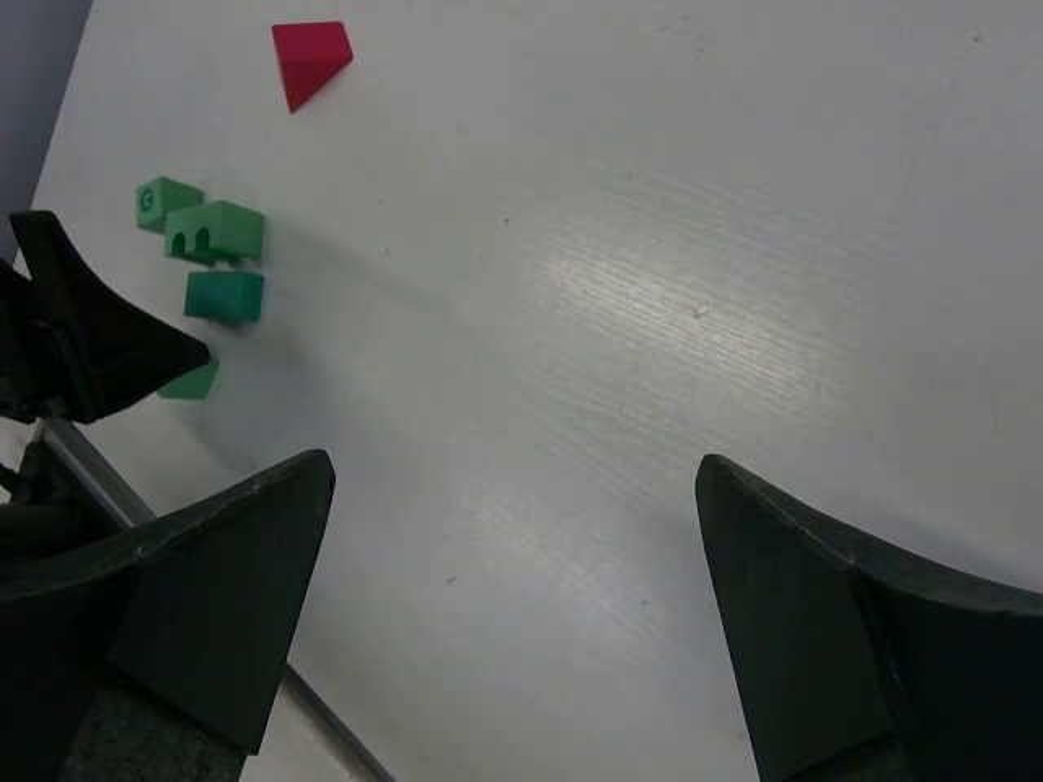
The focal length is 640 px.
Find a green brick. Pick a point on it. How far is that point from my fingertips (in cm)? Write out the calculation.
Where the fingertips would meet: at (510, 468), depth ≈ 14.9 cm
Green brick: at (215, 232), depth ≈ 38.4 cm
Forward = object depth − fingertip depth = 38.4 − 14.9 = 23.5 cm
Right of the fingertips ≈ -18.8 cm
Down from the fingertips ≈ -11.2 cm
Straight-line distance = √(forward² + right² + down²) = √(23.5² + (-18.8)² + (-11.2)²) = 32.1 cm
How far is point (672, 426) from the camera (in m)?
0.267
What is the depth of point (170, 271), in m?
0.456
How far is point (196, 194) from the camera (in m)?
0.439
